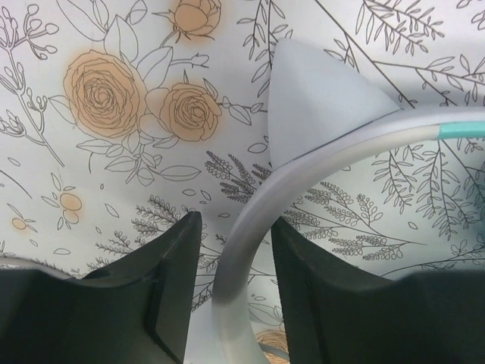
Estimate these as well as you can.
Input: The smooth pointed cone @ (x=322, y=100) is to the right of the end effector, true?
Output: Yes
